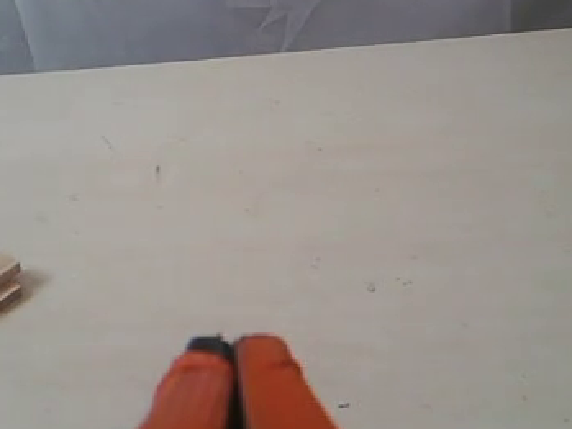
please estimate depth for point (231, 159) 54.2 centimetres
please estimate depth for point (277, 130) 57.3 centimetres
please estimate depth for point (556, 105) 57.5 centimetres
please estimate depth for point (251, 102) 61.2 centimetres
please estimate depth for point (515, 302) 40.9 centimetres
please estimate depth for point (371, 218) 47.6 centimetres
